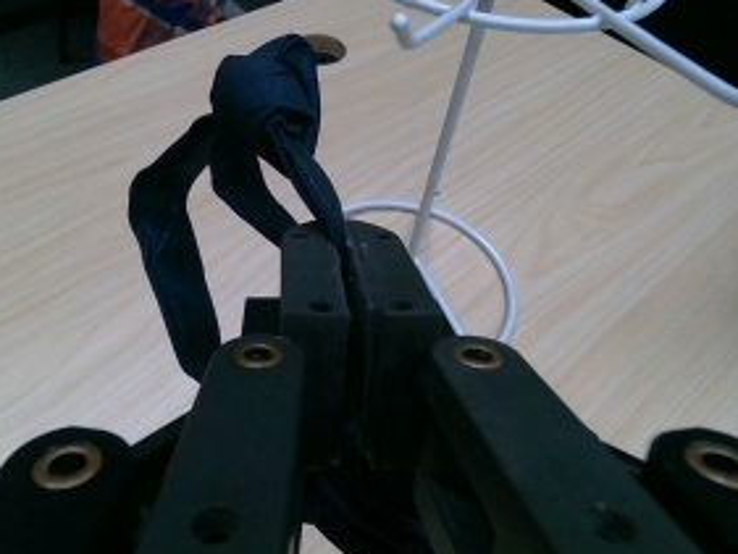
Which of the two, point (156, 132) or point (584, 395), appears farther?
point (156, 132)

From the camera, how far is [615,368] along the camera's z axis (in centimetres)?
34.7

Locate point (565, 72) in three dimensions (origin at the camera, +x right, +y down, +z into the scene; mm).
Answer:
(175, -185, 535)

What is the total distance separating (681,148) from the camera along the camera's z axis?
489 mm

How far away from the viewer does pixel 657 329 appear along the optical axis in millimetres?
369

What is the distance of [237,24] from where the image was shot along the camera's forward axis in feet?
1.69

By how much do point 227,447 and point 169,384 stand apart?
0.831ft

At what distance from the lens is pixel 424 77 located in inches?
19.64

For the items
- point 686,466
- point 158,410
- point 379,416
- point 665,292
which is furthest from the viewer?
point 665,292

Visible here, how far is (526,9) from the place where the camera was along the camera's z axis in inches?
23.80

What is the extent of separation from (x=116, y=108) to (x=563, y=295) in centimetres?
34.9

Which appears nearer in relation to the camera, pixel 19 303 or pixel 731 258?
pixel 19 303

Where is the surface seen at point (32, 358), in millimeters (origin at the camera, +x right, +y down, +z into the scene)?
(-182, 44, 286)

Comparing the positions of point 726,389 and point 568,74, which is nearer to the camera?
point 726,389

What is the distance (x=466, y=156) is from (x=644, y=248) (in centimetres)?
13.7

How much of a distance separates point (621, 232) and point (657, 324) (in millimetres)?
75

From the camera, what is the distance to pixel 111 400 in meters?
0.28

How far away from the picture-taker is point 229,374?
71 mm

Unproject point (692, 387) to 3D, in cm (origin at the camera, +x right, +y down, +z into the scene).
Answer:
(18.0, 6.2, 34.7)

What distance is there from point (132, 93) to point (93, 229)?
0.15m

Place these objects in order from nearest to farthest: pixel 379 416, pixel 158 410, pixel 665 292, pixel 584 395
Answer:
pixel 379 416
pixel 158 410
pixel 584 395
pixel 665 292

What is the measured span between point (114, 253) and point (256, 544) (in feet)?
1.07

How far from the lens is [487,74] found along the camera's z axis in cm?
51.6
